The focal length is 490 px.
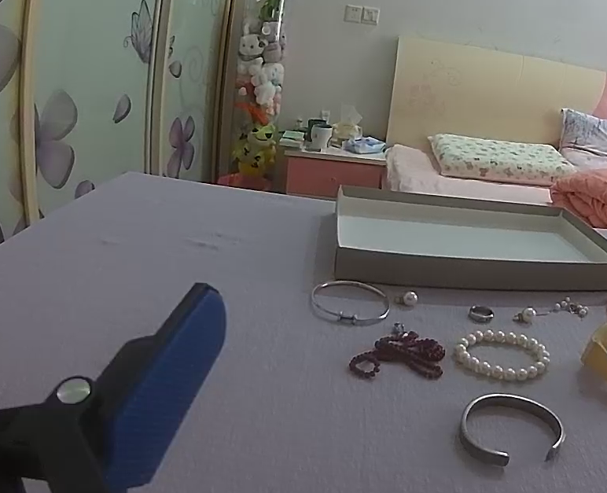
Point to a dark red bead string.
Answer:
(399,353)

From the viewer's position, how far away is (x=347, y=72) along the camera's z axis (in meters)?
2.363

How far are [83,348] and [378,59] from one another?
7.575 ft

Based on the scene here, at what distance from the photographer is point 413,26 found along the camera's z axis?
7.341ft

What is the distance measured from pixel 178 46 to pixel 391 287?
1610 millimetres

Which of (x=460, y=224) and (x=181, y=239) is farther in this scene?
(x=460, y=224)

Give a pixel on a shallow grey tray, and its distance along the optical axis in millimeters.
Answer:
(478, 266), 445 millimeters

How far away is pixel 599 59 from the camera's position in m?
2.171

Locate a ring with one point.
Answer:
[482,314]

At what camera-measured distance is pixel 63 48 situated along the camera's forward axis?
1011 mm

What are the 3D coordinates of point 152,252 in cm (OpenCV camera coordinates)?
(-15.5, 1.1, 48.0)

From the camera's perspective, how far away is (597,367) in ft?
1.021

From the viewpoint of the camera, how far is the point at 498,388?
0.317 meters

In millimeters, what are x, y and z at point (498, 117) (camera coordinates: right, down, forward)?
(1007, -662, 2295)

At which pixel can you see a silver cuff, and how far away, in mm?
[511,428], 278 mm

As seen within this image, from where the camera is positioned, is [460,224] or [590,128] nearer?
[460,224]

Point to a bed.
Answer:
(509,191)

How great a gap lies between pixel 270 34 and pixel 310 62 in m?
0.310

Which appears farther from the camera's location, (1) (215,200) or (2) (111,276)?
(1) (215,200)

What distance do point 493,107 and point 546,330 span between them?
7.183 feet

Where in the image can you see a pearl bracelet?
(503,353)

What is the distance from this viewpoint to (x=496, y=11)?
215.2cm

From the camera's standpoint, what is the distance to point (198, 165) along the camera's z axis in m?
2.307
